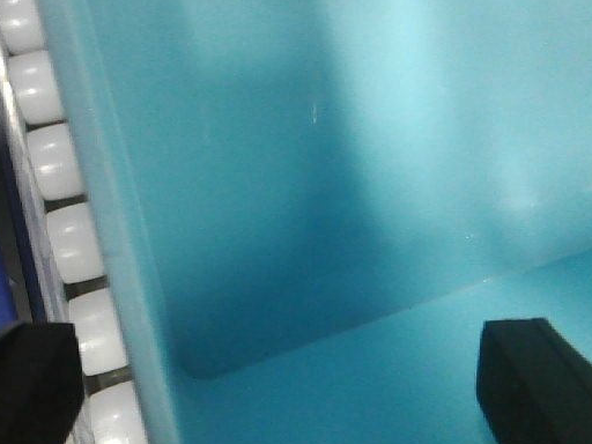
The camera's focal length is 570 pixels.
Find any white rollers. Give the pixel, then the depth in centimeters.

[47, 162], 20.5 centimeters

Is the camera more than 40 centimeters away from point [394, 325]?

nope

